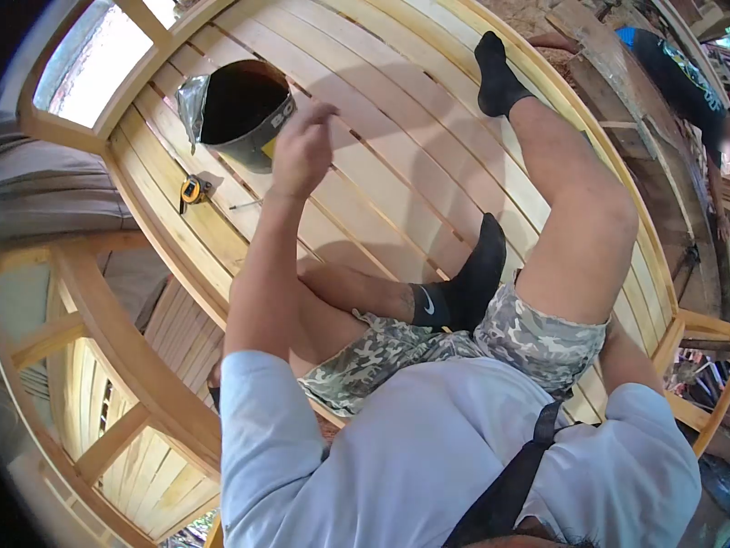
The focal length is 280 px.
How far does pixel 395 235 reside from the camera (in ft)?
1.802

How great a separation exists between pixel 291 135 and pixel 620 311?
935mm

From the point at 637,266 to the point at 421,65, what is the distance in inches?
32.54

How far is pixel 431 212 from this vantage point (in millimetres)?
546

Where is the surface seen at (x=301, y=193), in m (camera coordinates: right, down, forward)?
(-0.084, -0.104, 0.350)

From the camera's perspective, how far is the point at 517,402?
0.279 m

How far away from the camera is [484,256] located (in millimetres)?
506

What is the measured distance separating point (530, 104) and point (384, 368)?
523 millimetres

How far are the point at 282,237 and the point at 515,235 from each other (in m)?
0.480

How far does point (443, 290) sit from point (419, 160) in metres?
0.267

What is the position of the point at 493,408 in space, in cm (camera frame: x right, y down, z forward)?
(14.2, 15.3, 26.7)

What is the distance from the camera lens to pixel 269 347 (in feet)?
1.066

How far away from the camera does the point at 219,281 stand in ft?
1.821

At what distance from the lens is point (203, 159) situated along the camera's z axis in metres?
0.527

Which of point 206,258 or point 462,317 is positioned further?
point 206,258

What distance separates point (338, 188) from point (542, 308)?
1.390 ft

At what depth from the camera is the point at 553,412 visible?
20.7 cm

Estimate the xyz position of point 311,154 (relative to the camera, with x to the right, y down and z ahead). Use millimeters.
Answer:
(-69, -147, 322)

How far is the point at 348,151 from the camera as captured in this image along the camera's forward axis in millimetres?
536
